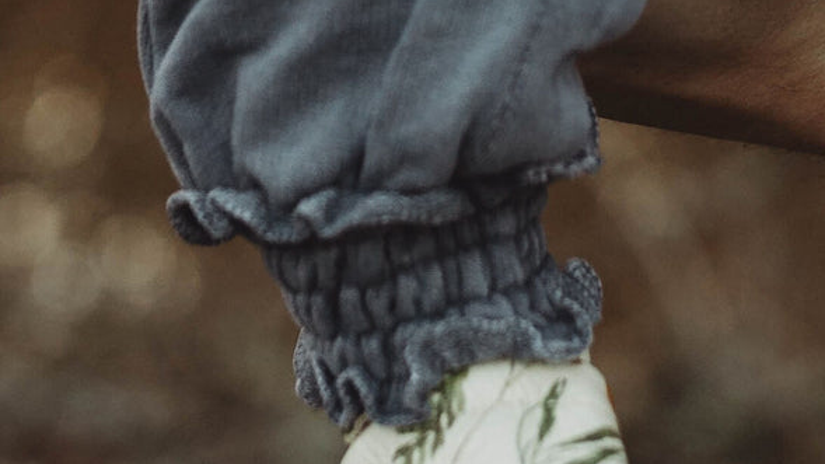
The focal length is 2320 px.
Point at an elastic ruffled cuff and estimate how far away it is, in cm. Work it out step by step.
Location: (359, 205)
Endpoints: (174, 226), (597, 166)
Span in the image = sqrt((597 - 174)^2 + (226 - 166)^2) = 427 px
True span ≈ 8.7 cm
Depth = focal length * true span / span in the image = 2320 * 8.7 / 427 = 47.3 cm
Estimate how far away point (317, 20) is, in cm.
46.5
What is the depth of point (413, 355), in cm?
48.0
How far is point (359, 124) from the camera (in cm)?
46.7
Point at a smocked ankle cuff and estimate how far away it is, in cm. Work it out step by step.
Location: (430, 309)
Endpoints: (300, 338), (590, 272)
Span in the image = sqrt((590 - 300)^2 + (338 - 272)^2) = 297 px
True span ≈ 6.2 cm
Depth = focal length * true span / span in the image = 2320 * 6.2 / 297 = 48.4 cm
